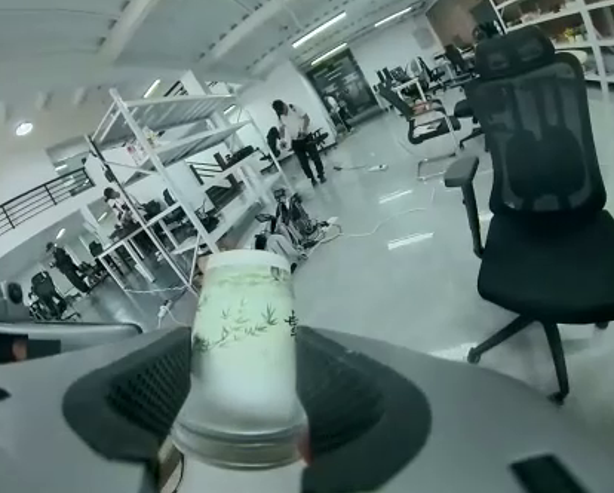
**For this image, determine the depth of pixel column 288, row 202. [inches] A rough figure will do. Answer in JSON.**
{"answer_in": 94}

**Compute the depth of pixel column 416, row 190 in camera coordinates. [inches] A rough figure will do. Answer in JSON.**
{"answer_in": 83}

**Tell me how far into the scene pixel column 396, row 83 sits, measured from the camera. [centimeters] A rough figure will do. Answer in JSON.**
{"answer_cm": 448}

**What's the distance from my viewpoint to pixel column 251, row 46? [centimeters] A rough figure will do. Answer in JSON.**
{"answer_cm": 327}

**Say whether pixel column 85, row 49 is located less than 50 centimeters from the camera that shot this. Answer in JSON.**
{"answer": false}

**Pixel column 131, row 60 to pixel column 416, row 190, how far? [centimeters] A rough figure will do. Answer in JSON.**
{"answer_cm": 338}

